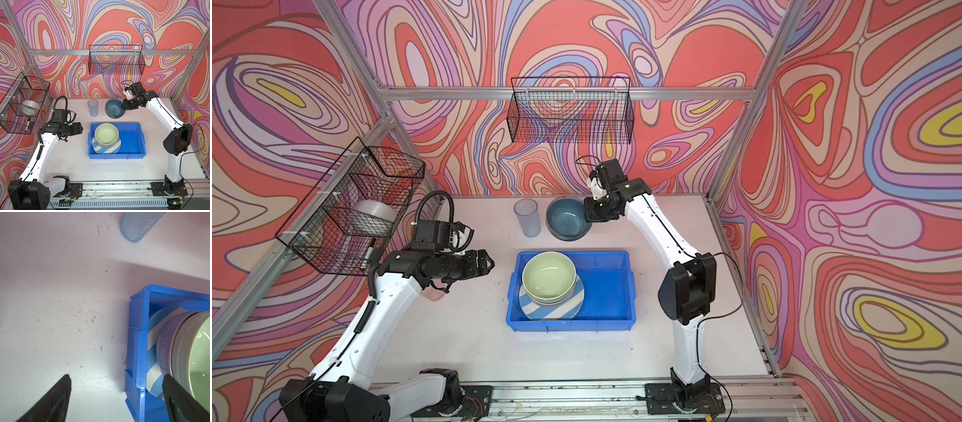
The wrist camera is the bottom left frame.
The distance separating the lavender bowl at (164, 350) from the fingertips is 13.3 cm.
